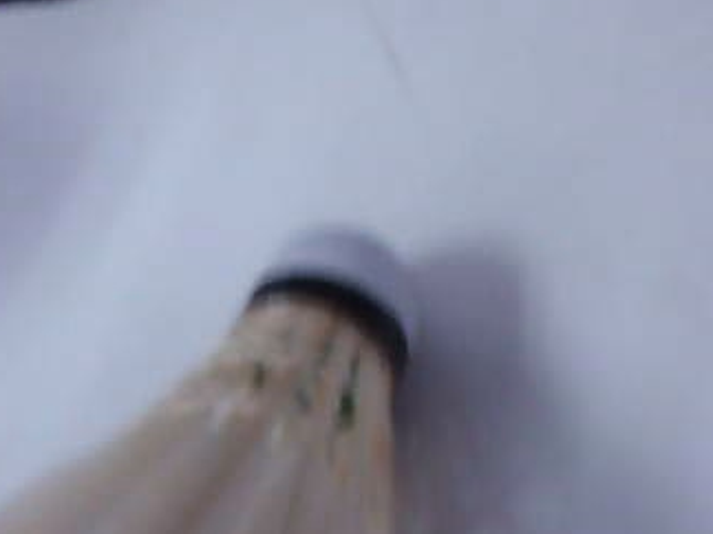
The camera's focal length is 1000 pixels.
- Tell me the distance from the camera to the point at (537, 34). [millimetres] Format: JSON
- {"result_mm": 197}
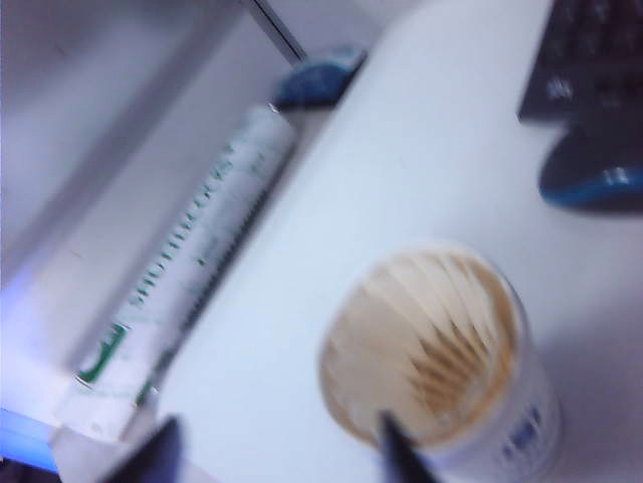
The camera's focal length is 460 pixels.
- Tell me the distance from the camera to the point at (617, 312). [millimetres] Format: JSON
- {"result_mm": 203}
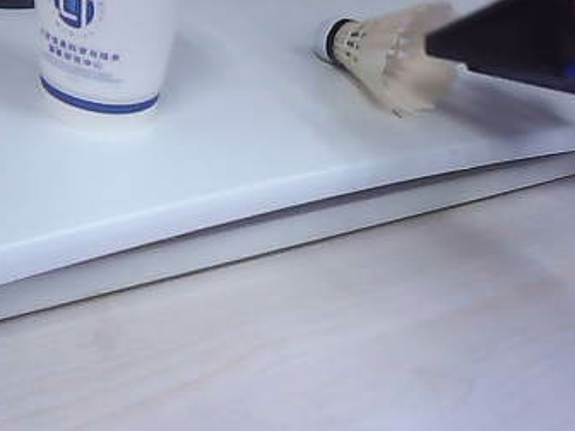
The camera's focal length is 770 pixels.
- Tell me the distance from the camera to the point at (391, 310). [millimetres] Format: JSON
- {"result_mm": 385}
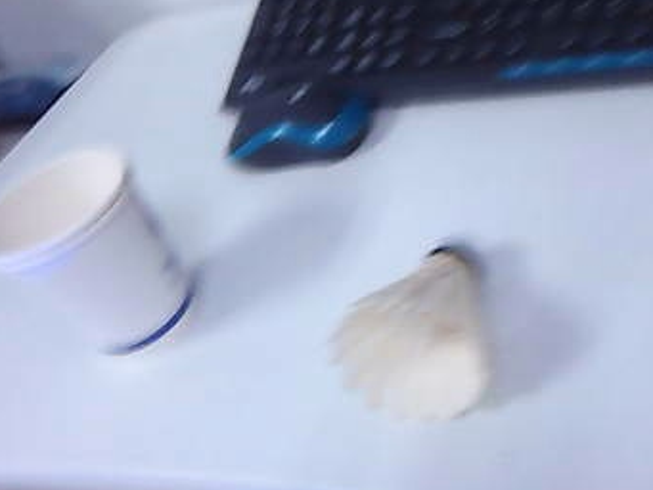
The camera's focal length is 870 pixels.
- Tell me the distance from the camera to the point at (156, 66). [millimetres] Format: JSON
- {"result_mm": 729}
